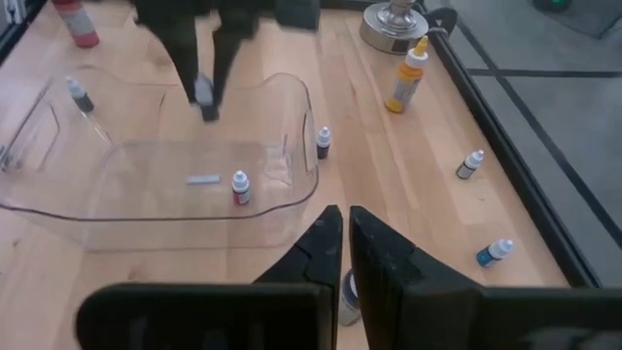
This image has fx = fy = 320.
**Question:** Can you say whether moving the gripper left would take it away from the yellow bottle at column 411, row 67?
1. Yes
2. No
**Answer:** 1

**Question:** gripper right or left of the blue bottle at column 496, row 252?
1. left
2. right
**Answer:** 1

**Question:** Which vertical direction in the frame gets the blue bottle at column 496, row 252 over to the yellow bottle at column 411, row 67?
1. up
2. down
**Answer:** 1

